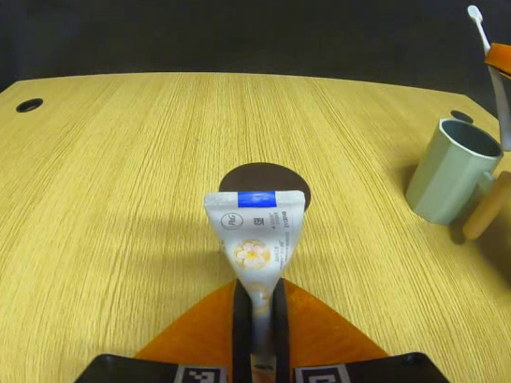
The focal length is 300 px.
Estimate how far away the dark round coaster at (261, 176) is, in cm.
32.5
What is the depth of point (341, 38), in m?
0.568
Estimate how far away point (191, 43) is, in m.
0.551
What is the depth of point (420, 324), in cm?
17.9
